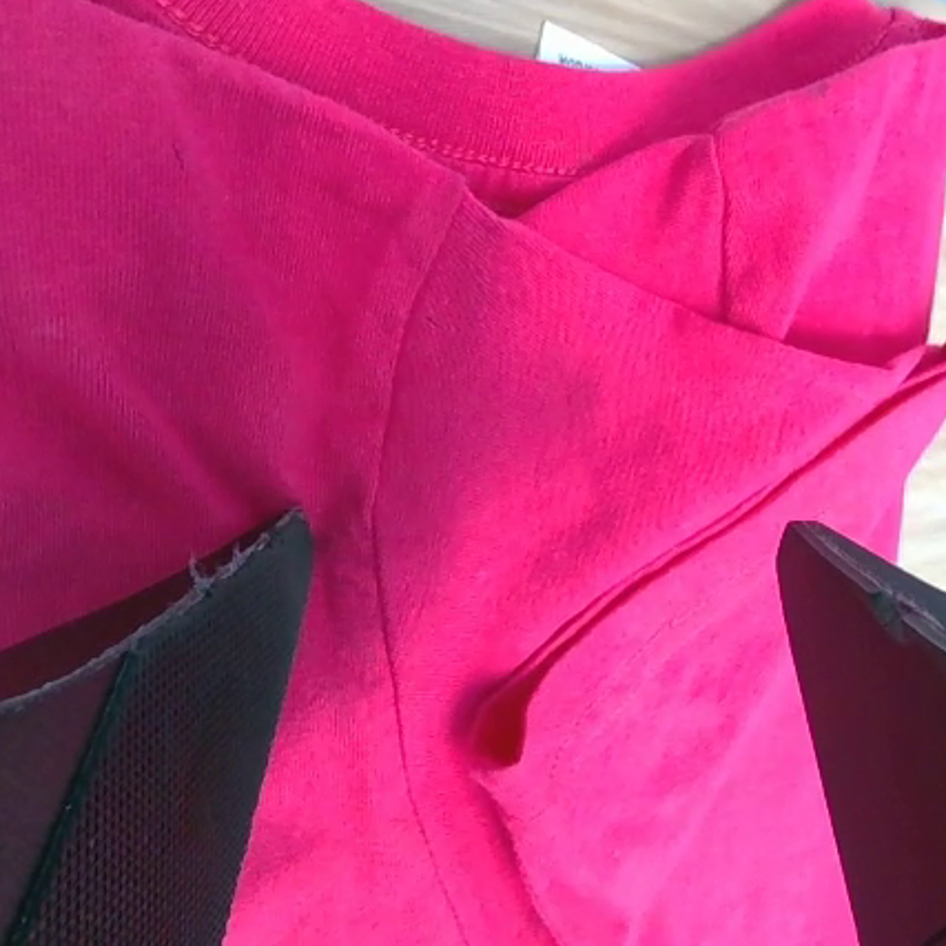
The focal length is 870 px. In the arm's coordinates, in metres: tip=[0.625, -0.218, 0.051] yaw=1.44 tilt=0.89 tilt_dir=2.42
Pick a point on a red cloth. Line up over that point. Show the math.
Red cloth: at (229, 247)
Where the gripper would land: (514, 510)
Gap right in the image ≈ -0.046 m
Gap up in the image ≈ 0.046 m
Image right, in the arm's axes = (cos(yaw), sin(yaw)) = (cos(1.44), sin(1.44)) = (0.130, 0.991)
Image up, in the arm's axes = (-sin(yaw), cos(yaw)) = (-0.991, 0.130)
Move = gap right * image right + gap up * image up = -0.046 * (0.130, 0.991) + 0.046 * (-0.991, 0.130) = (-0.052, -0.040) m
New position = tip + move = (0.625, -0.218) + (-0.052, -0.040) = (0.573, -0.258) m
Length of the move = sqrt((-0.052)^2 + (-0.040)^2) = 0.066 m
Lined up already (within 0.02 m)? 0.066 >= 0.02, so no
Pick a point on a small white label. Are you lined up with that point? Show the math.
Small white label: at (559, 47)
Where the gripper would land: (514, 510)
Gap right in the image ≈ 0.017 m
Gap up in the image ≈ 0.084 m
Image right, in the arm's axes = (cos(yaw), sin(yaw)) = (cos(1.44), sin(1.44)) = (0.130, 0.991)
Image up, in the arm's axes = (-sin(yaw), cos(yaw)) = (-0.991, 0.130)
Move = gap right * image right + gap up * image up = 0.017 * (0.130, 0.991) + 0.084 * (-0.991, 0.130) = (-0.081, 0.028) m
New position = tip + move = (0.625, -0.218) + (-0.081, 0.028) = (0.544, -0.190) m
Length of the move = sqrt((-0.081)^2 + 0.028^2) = 0.086 m
Lined up (within 0.02 m)? 0.086 >= 0.02, so no
